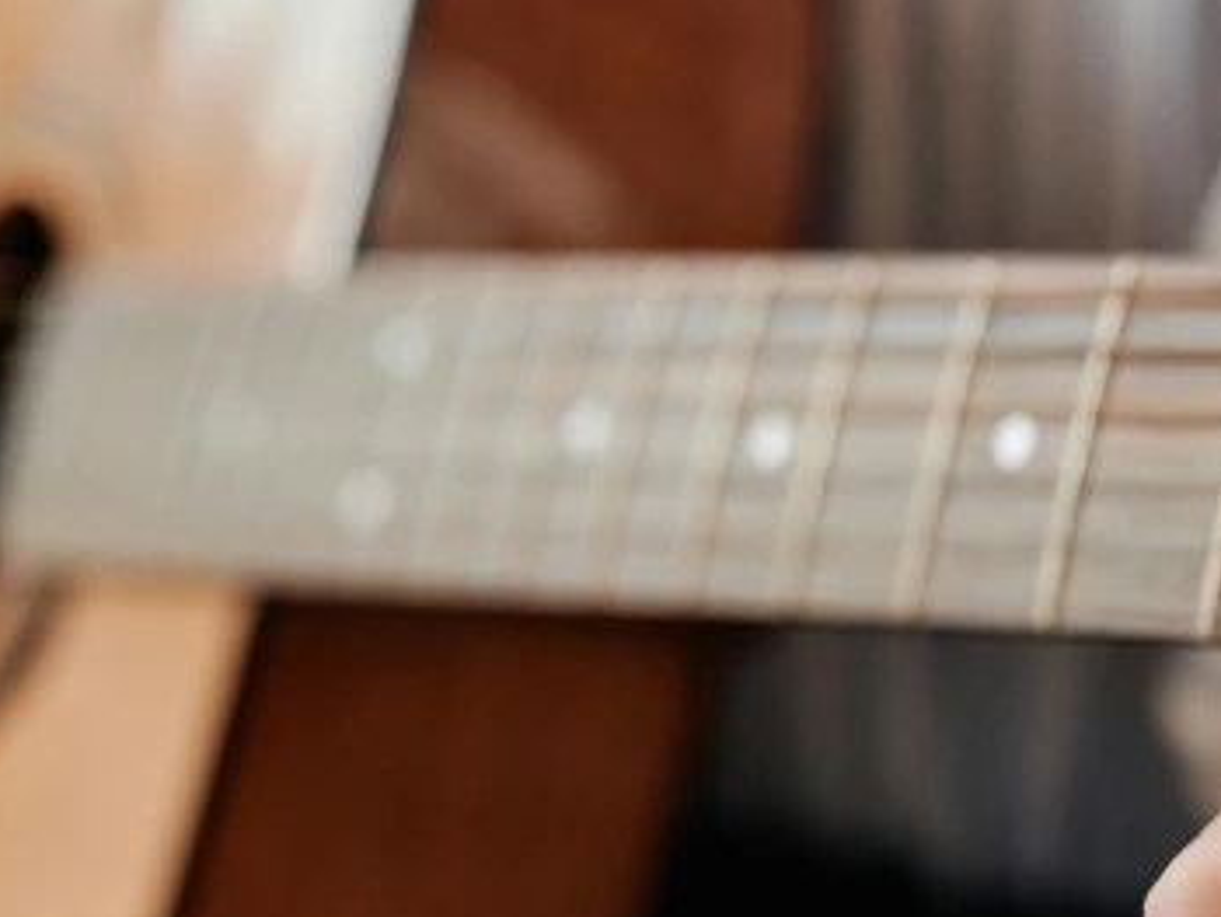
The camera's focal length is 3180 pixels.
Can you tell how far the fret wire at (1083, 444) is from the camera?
about 43.2 centimetres
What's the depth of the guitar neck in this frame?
about 45.3 centimetres
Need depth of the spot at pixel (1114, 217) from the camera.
about 66.4 centimetres
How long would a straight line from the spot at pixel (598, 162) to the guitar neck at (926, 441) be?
about 17.5 centimetres
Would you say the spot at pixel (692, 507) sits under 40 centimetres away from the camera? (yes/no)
no
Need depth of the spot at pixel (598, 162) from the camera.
about 60.8 centimetres
